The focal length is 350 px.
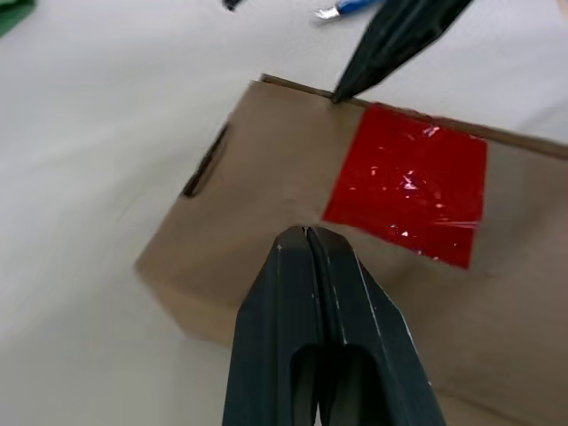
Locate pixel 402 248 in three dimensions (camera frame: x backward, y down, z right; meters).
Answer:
(-0.102, 0.010, 0.035)

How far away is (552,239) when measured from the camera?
9.5 cm

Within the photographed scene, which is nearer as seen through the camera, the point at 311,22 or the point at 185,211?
the point at 185,211

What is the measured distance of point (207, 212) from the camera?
107 mm

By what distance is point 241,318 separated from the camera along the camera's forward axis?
2.51 inches

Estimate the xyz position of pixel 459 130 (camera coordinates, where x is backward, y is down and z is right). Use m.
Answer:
(-0.118, -0.028, 0.059)

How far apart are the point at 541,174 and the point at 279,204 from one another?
0.262ft

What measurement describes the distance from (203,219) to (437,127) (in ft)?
0.274

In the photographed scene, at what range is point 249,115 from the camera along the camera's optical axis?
126 mm

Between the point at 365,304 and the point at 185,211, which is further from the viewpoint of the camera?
the point at 185,211

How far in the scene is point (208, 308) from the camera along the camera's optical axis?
3.85 inches

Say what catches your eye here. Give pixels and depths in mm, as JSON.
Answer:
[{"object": "tape", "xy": [408, 182], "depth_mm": 111}]

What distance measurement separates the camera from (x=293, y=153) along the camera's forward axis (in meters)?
0.117

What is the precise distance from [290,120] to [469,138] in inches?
2.37

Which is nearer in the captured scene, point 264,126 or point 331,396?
point 331,396

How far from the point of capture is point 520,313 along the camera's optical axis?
85 mm

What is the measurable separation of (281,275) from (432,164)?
73 mm

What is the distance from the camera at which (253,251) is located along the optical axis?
0.328ft
